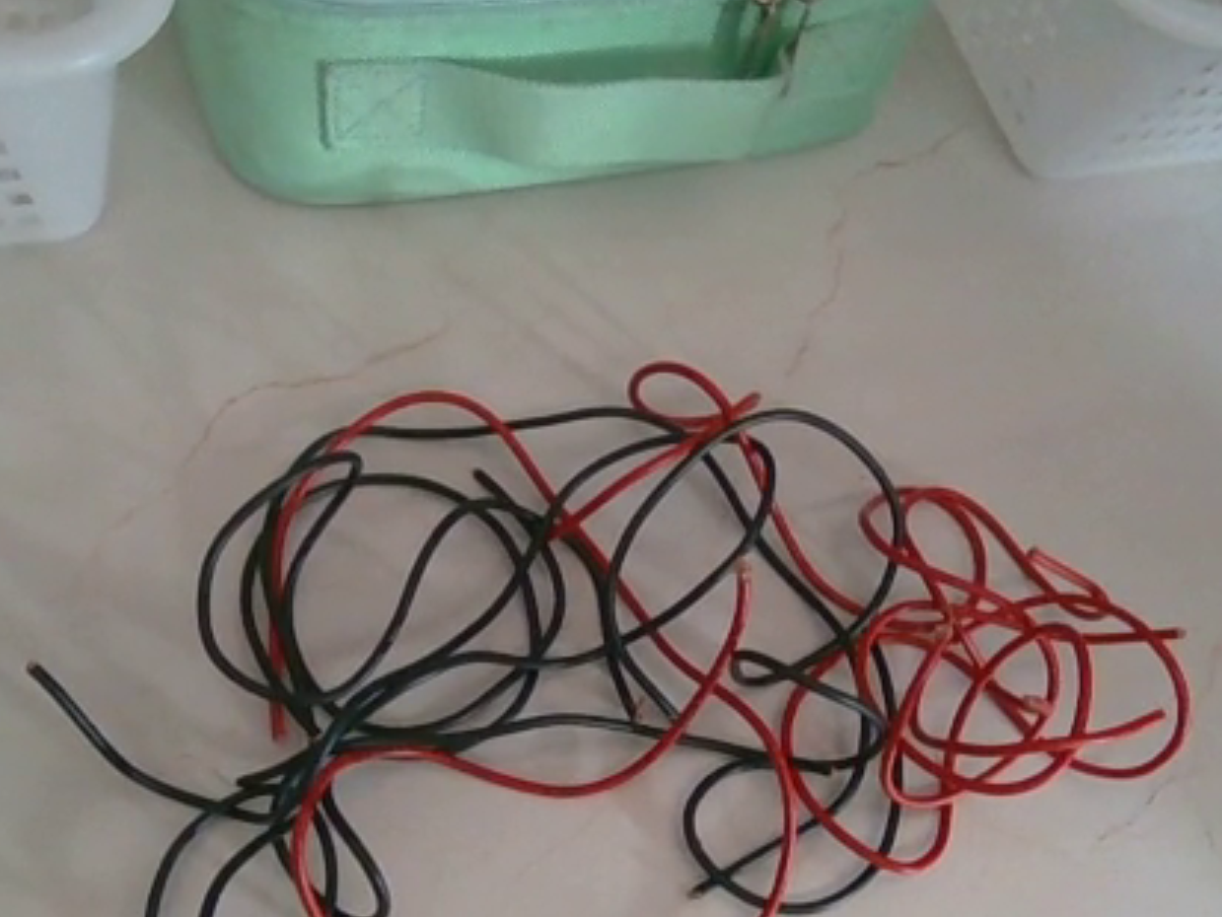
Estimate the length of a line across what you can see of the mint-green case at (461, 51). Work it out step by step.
Actual size ~ 23.6 cm
Edge pixels: (187, 51), (900, 51)
Apparent size = 900 - 187 = 713 px
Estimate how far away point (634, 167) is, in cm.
39.6
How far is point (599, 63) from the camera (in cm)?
35.3
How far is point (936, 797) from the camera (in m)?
0.330
